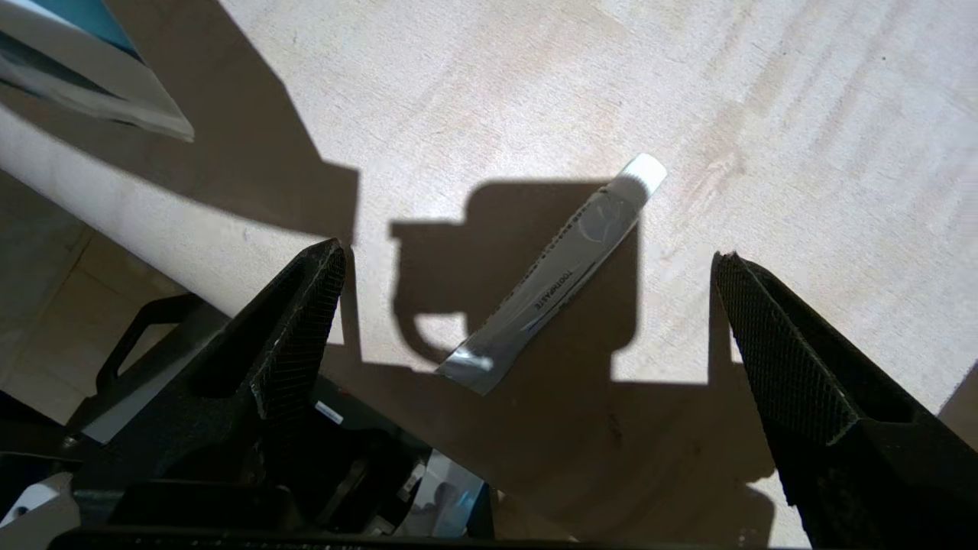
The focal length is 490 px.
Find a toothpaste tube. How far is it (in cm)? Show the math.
Location: (553, 283)
Edge pixels: (460, 384), (657, 161)
Size in the image = √((657 − 460)² + (384 − 161)²) = 298 px
Physical size ≈ 7.7 cm
Depth = focal length × physical size / size in the image = 490 × 7.7 / 298 = 12.7 cm
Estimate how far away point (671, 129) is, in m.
0.13
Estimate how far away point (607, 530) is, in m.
0.14
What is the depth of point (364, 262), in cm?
13.3
